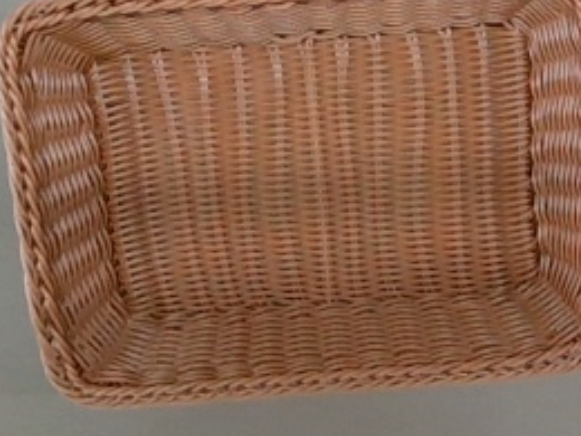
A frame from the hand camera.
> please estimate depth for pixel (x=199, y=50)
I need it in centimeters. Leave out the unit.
53.4
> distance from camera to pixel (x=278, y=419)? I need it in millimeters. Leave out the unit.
594
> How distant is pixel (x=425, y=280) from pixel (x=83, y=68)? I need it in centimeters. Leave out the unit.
25.4
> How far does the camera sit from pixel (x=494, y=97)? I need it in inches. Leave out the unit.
20.9
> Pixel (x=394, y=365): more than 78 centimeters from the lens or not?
no
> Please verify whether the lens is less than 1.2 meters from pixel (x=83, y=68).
yes
